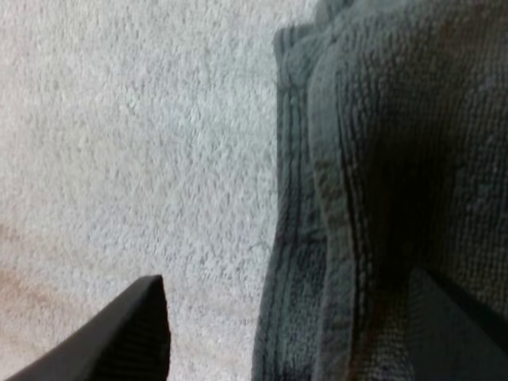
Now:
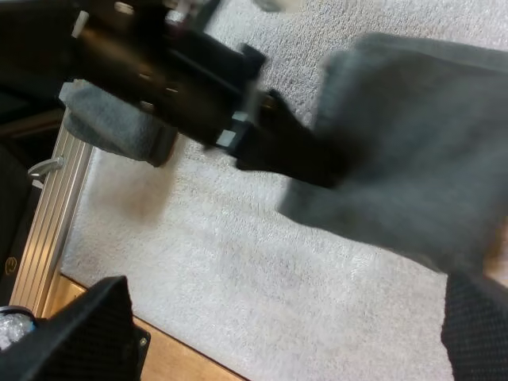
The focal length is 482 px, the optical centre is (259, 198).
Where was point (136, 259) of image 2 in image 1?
out of view
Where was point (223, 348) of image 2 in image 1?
out of view
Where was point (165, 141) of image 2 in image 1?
out of view
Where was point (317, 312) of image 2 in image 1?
out of view
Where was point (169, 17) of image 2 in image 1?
out of view
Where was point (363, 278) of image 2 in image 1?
out of view
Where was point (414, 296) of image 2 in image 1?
out of view
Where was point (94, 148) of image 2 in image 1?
out of view
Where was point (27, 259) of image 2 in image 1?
out of view
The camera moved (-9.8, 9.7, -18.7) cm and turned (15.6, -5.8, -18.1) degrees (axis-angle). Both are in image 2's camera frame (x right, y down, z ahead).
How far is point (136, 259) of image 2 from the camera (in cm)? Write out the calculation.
In image 1: out of view, so can't triangulate
Estimated depth ≈ 54.7 cm
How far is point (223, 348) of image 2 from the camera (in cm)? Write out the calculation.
In image 1: out of view, so can't triangulate
Estimated depth ≈ 44.5 cm
